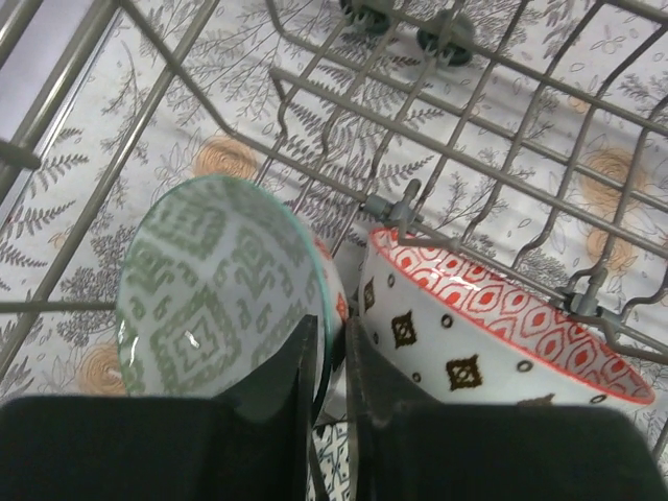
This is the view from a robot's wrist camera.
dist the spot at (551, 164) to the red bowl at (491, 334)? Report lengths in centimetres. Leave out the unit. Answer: 17.8
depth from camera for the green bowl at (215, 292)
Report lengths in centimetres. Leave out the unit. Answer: 18.5
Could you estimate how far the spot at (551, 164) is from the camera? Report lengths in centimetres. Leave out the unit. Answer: 24.7
